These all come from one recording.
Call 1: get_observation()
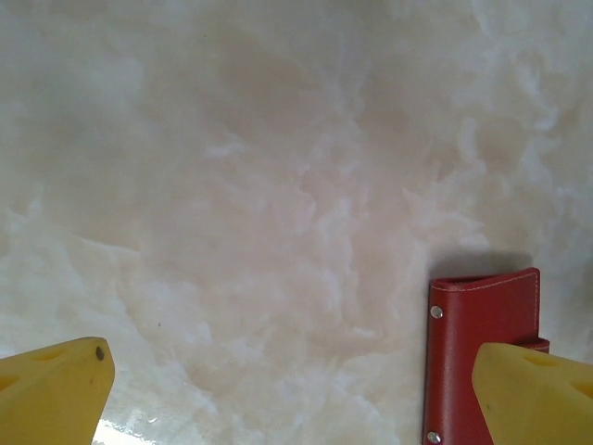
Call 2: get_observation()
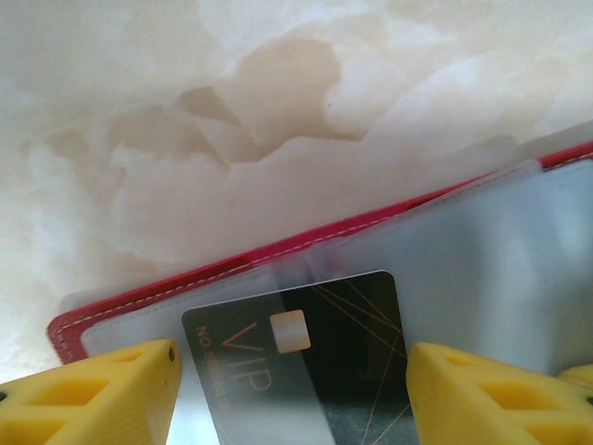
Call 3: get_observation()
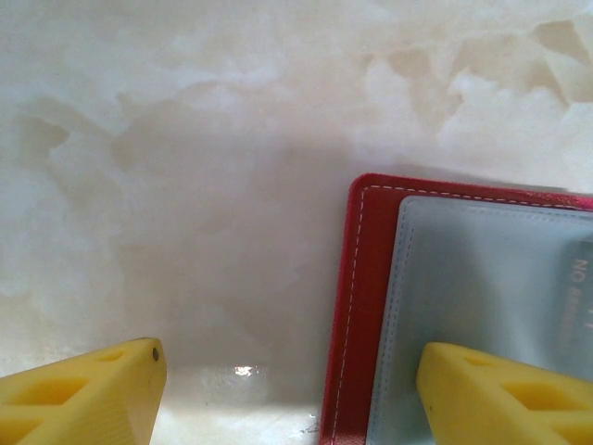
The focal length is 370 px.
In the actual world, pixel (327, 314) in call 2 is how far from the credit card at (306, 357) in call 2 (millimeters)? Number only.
13
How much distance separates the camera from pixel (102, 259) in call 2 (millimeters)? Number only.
99
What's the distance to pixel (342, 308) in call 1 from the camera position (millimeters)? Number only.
189
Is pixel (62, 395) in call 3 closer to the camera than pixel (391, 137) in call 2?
yes
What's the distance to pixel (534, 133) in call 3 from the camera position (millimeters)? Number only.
93
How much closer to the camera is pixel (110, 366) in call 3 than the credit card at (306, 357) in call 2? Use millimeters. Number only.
22
